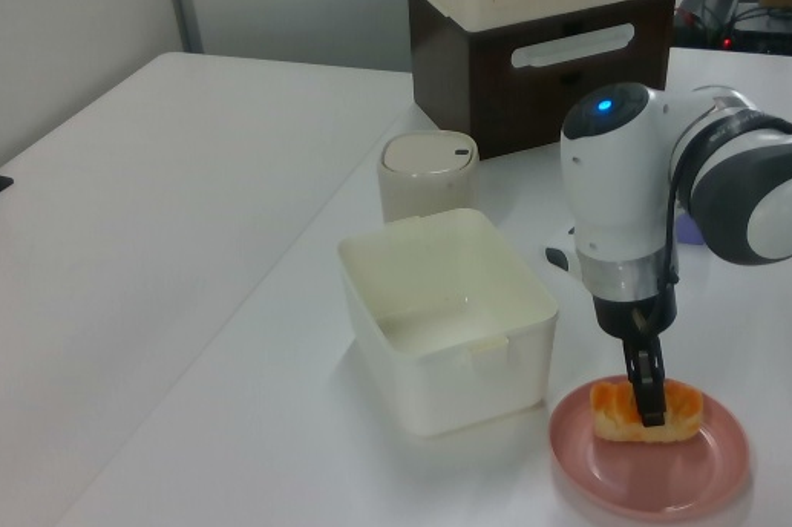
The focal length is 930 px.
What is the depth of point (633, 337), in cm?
86.1
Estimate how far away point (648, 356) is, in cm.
87.1
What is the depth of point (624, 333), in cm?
86.1
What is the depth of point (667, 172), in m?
0.771
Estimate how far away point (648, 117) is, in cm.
73.1
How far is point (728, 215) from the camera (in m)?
0.695
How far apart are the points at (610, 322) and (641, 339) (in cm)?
3.2
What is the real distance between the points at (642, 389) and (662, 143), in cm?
24.6
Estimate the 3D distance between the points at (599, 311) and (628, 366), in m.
0.073
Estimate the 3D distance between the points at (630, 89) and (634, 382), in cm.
27.2
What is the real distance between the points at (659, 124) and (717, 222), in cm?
9.6
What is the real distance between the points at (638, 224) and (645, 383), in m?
0.165
